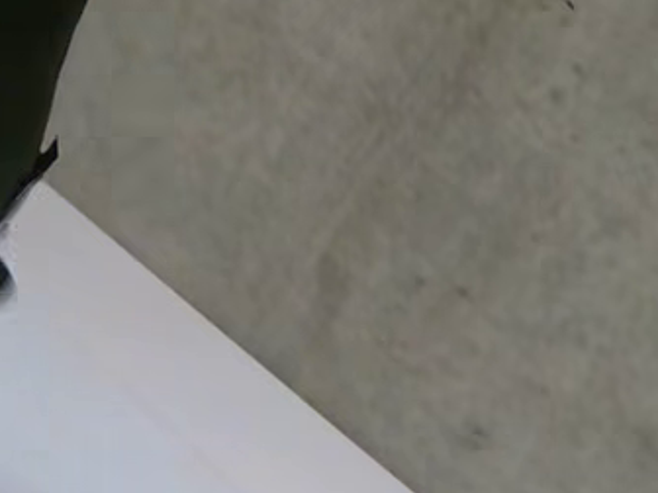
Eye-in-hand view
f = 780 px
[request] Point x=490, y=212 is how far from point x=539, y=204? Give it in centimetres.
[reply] Just about 4.3 cm.
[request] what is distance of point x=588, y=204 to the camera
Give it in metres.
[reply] Looks like 0.621 m.
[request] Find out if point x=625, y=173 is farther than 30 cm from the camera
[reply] Yes
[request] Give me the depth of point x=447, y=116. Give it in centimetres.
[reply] Roughly 66.8 cm from the viewpoint.
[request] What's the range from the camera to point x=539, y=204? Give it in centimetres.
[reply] It's about 63.7 cm away.
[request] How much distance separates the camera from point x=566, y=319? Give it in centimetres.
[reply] 63.1 cm or so.
